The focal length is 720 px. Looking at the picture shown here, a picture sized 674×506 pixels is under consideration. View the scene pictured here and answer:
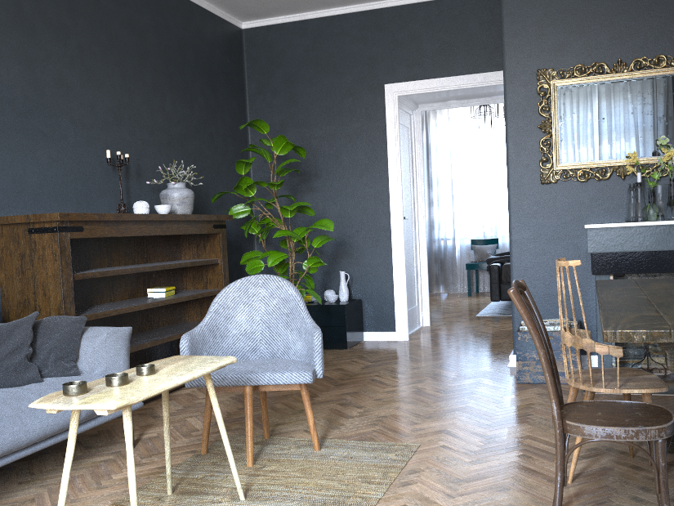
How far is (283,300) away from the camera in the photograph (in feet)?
11.4

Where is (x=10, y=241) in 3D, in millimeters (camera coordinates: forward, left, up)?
(3874, 1736, 60)

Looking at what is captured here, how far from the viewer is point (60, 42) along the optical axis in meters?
4.48

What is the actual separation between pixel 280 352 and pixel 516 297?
161 cm

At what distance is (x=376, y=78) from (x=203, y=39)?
152 centimetres

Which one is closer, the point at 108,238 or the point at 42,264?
the point at 42,264

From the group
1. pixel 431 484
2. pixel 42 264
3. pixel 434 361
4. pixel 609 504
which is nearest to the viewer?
pixel 609 504

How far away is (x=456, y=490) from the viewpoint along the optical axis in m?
2.72

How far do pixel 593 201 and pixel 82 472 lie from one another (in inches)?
140

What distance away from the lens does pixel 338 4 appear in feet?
21.2

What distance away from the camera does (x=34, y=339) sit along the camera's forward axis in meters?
3.26

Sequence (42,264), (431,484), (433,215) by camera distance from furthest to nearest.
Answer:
(433,215)
(42,264)
(431,484)

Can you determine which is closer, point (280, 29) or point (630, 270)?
point (630, 270)

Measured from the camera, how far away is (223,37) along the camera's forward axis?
6516 mm

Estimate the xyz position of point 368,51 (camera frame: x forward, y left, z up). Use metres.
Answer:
(6.49, -0.28, 1.79)

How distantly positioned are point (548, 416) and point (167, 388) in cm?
219

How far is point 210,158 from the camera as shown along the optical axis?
20.3 ft

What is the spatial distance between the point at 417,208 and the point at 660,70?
3.02 metres

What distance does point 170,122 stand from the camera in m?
5.62

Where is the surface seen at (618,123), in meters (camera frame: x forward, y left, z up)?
(4.76, -1.85, 0.85)

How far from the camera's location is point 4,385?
301cm

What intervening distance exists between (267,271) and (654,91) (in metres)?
3.71

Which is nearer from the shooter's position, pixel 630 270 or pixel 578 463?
pixel 578 463
